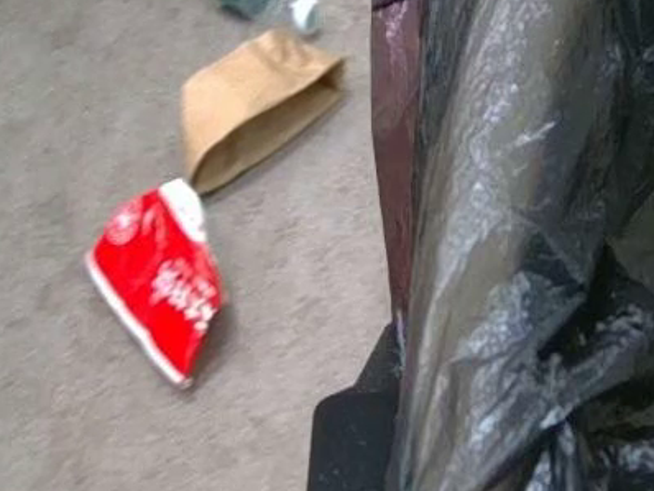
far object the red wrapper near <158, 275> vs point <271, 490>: the red wrapper near <158, 275>
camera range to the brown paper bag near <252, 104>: 0.776 m
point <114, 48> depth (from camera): 0.946 m
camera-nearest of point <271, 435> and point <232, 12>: point <271, 435>
